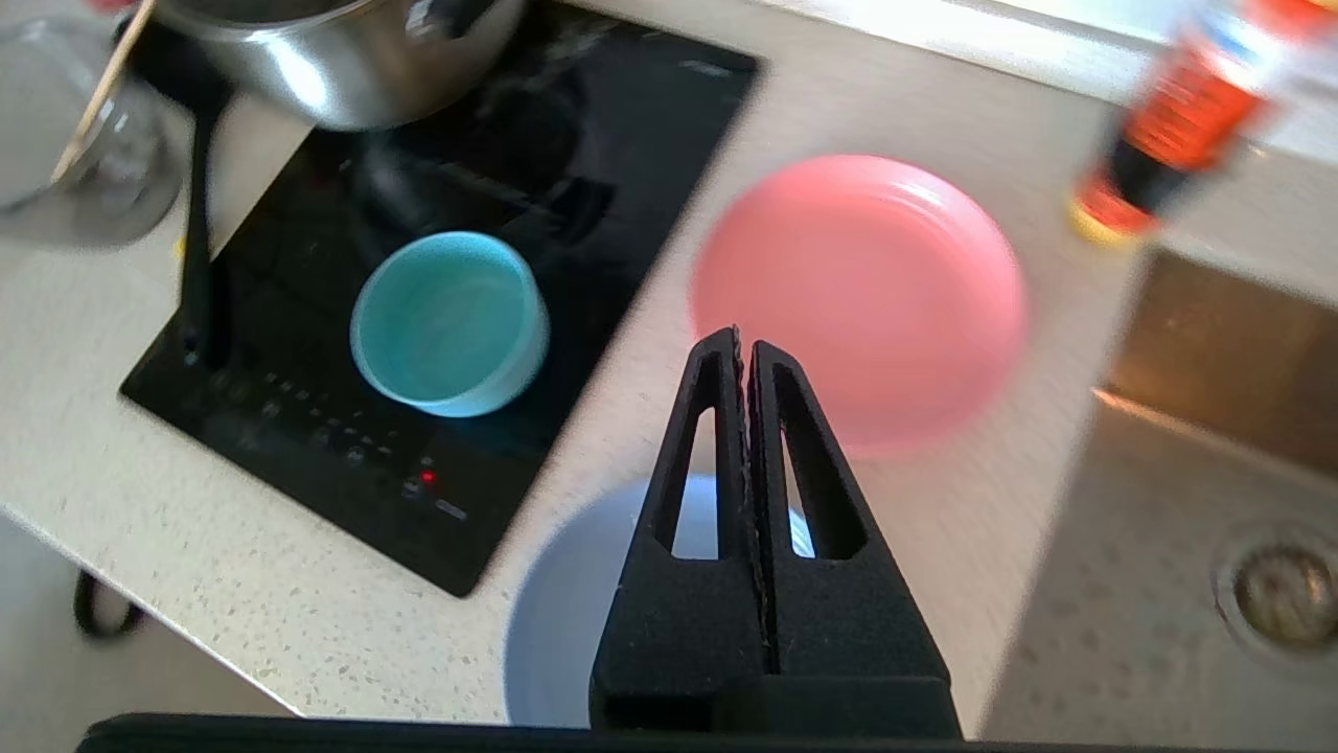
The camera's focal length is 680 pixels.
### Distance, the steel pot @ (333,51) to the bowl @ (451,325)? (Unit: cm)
It comes to 18.9 centimeters.

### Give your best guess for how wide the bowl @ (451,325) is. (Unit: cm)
About 12.6 centimeters, judging by the image.

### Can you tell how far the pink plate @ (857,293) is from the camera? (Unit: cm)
About 44.5 centimeters.

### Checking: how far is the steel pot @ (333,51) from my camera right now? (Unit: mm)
Its depth is about 430 millimeters.

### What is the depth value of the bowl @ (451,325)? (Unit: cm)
The camera is 46.4 centimeters from the bowl @ (451,325).

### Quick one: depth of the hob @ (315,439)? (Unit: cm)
The depth is 46.3 centimeters.

